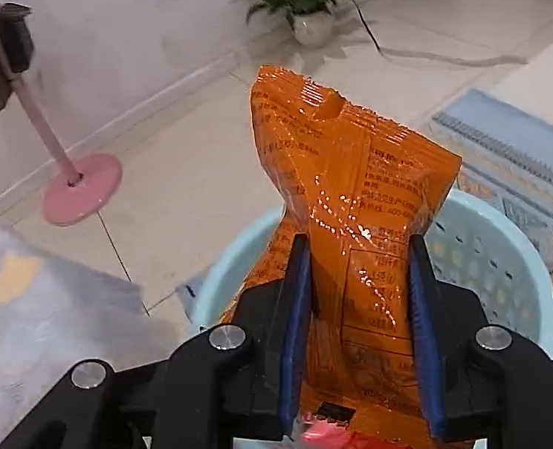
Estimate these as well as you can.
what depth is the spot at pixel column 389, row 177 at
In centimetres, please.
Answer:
11.8 cm
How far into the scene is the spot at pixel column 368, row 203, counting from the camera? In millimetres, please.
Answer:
112 mm
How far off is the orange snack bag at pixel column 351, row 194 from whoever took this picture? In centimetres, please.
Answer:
11.3 cm
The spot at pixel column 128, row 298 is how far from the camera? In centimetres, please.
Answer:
37.0 cm
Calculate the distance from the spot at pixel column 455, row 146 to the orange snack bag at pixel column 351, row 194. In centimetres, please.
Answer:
71.1 cm
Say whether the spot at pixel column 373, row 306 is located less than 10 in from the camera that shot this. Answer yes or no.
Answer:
Yes
